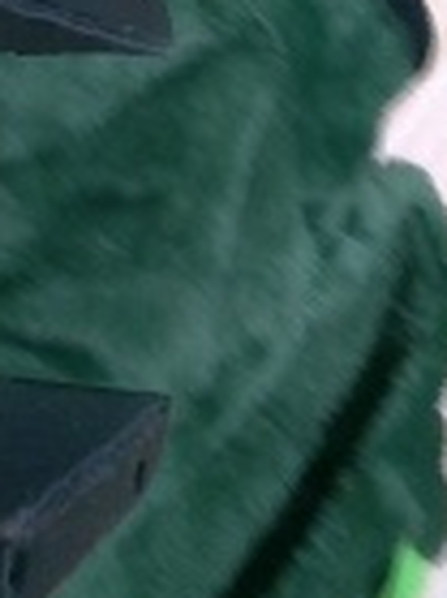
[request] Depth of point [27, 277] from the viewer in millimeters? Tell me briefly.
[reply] Around 157 mm.
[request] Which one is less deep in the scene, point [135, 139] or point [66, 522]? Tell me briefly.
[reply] Looks like point [66, 522].
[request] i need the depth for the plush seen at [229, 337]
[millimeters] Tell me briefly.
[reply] Roughly 181 mm from the viewpoint.
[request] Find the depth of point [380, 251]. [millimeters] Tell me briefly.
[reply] About 218 mm from the camera.
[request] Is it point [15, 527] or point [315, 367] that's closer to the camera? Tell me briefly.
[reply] Point [15, 527] is closer.
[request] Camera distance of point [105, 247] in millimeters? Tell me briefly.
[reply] It's roughly 162 mm from the lens.
